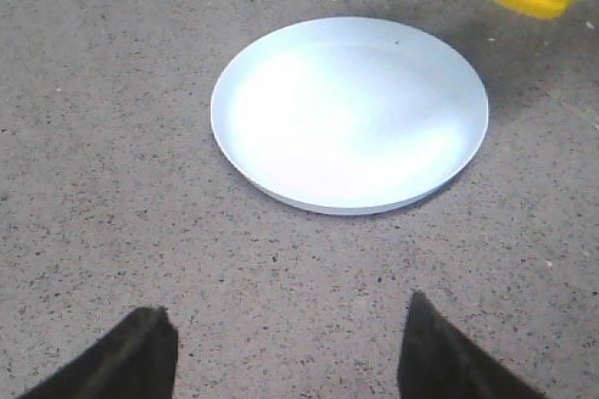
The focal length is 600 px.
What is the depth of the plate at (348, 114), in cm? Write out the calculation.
Actual span: about 18.2 cm
Edges: (211, 116), (487, 116)
Span in the image = 487 - 211 = 276 px
Distance from the camera = focal length * actual span / span in the image = 600 * 18.2 / 276 = 39.6 cm
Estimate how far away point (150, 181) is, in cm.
39.1
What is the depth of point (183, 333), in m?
0.323
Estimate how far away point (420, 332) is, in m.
0.115
